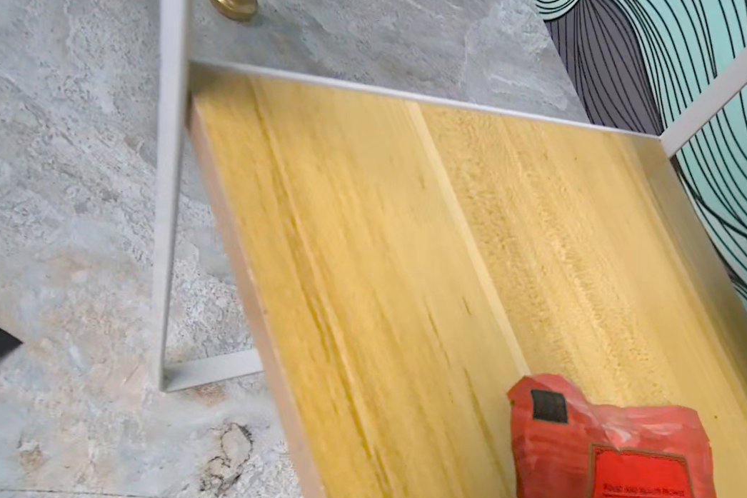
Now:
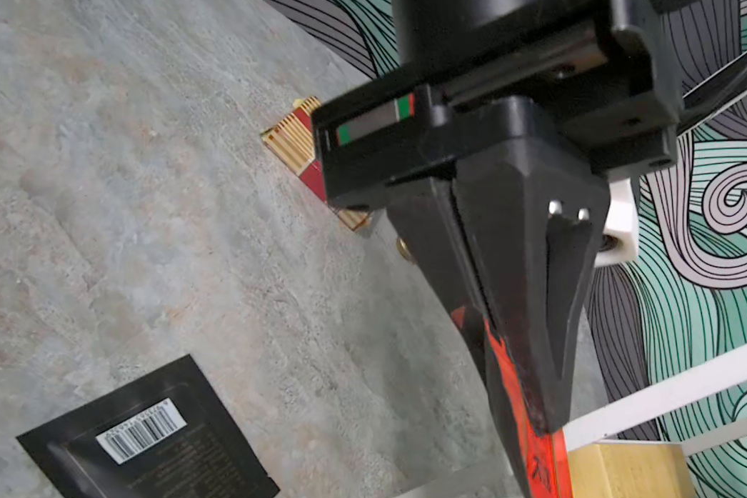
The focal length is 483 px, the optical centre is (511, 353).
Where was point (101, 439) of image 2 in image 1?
out of view
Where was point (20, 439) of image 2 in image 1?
out of view
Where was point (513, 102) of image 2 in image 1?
out of view
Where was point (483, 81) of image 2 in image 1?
out of view
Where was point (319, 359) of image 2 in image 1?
[76, 163]
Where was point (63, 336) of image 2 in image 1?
out of view
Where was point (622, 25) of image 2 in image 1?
moved
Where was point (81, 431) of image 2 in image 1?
out of view
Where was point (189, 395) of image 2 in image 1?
out of view
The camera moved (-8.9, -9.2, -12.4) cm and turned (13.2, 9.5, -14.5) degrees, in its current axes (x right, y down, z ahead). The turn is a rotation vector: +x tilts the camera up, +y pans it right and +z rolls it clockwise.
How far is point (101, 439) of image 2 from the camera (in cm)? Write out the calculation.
Same point in image 1: out of view, so can't triangulate
Depth ≈ 22.7 cm
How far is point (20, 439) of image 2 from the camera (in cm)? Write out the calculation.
Same point in image 1: out of view, so can't triangulate
Depth ≈ 20.7 cm
